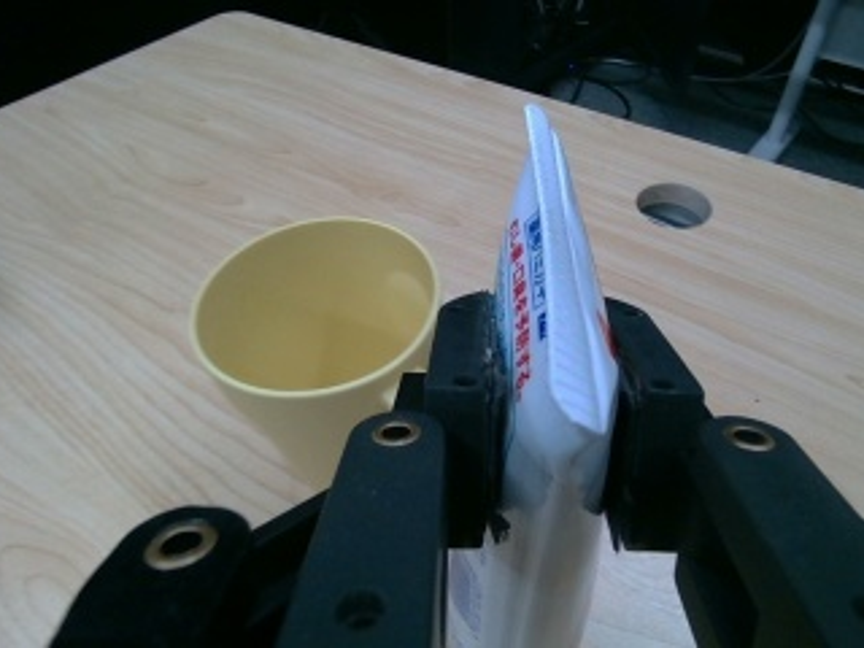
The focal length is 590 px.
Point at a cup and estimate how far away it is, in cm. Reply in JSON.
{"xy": [317, 301], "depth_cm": 25.5}
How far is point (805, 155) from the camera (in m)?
1.58
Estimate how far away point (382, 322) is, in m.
0.26
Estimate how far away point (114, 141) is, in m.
0.47
